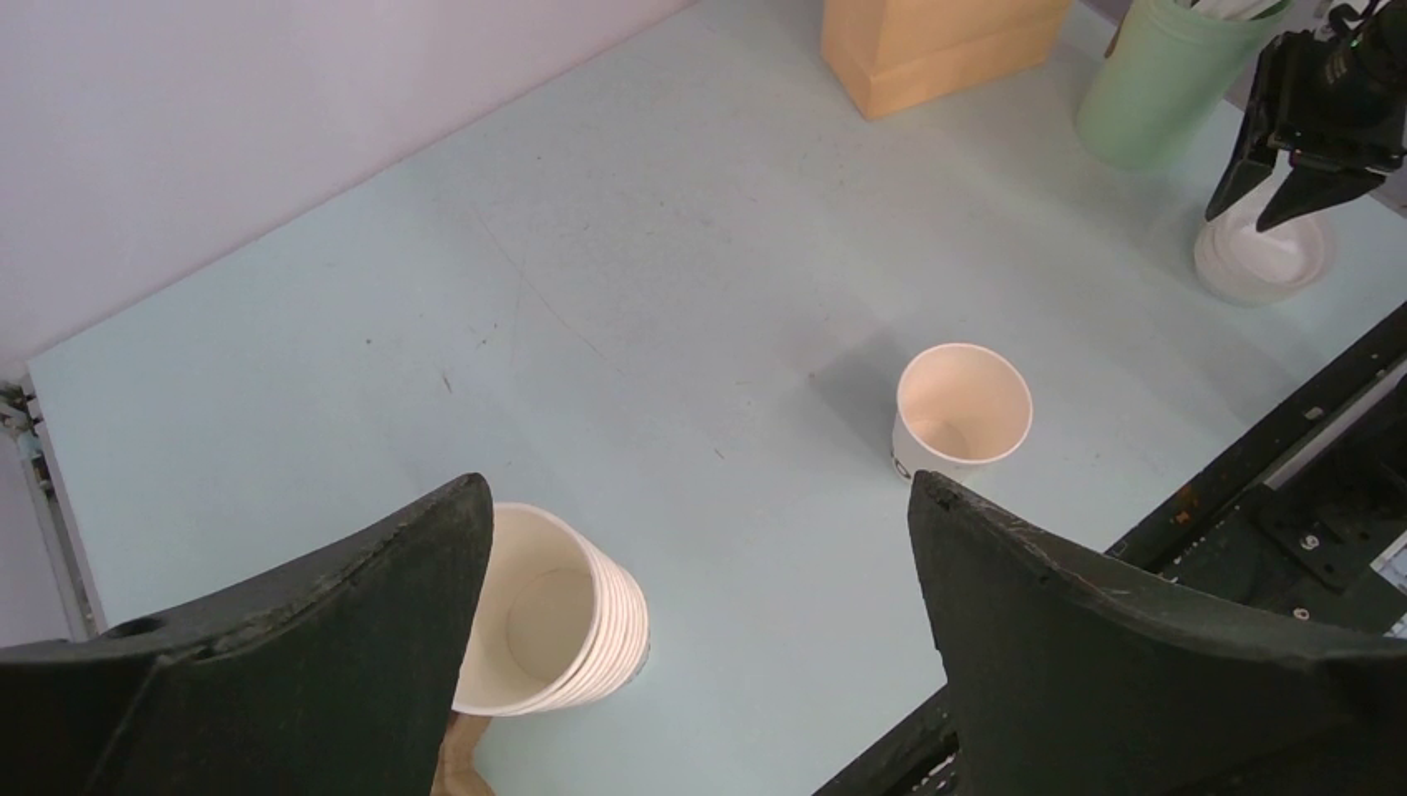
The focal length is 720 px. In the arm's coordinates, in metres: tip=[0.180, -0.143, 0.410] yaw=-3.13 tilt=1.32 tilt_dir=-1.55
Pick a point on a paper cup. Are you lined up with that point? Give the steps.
Paper cup: pixel (964, 393)
Going straight down, the gripper lands at: (744, 660)
Gap right in the picture ≈ 0.170 m
Gap up in the picture ≈ 0.179 m
Picture right, in the arm's axes = (cos(yaw), sin(yaw)) = (cos(-3.13), sin(-3.13)) = (-1.000, -0.012)
Picture up, in the arm's axes = (-sin(yaw), cos(yaw)) = (0.012, -1.000)
Move = gap right · picture right + gap up · picture up = 0.170 · (-1.000, -0.012) + 0.179 · (0.012, -1.000) = (-0.168, -0.181) m
New position = tip + move = (0.180, -0.143) + (-0.168, -0.181) = (0.012, -0.324) m
Length of the move = √((-0.168)² + (-0.181)²) = 0.247 m
Lined up (within 0.02 m)? 0.247 ≥ 0.02, so no
